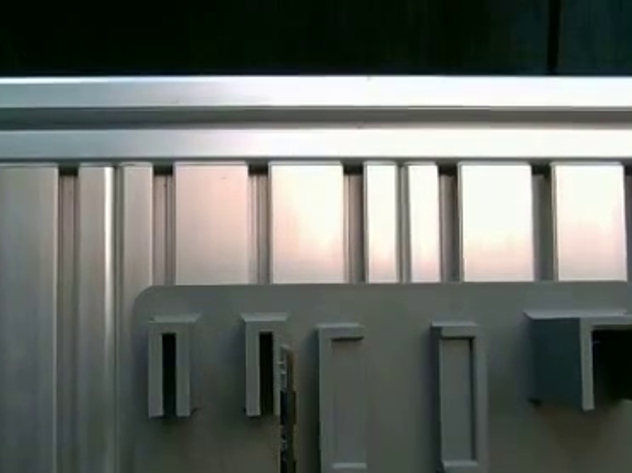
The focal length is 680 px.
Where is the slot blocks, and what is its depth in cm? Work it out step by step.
Pixel: (339, 403)
Endpoints: (319, 401), (365, 400)
Apparent span = √((365 - 319)² + (401 - 400)²) = 46 px
Actual span ≈ 1.8 cm
Depth = focal length · actual span / apparent span = 680 · 1.8 / 46 = 26.6 cm
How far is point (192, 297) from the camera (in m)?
0.272
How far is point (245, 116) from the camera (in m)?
0.283
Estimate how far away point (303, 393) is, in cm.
26.9
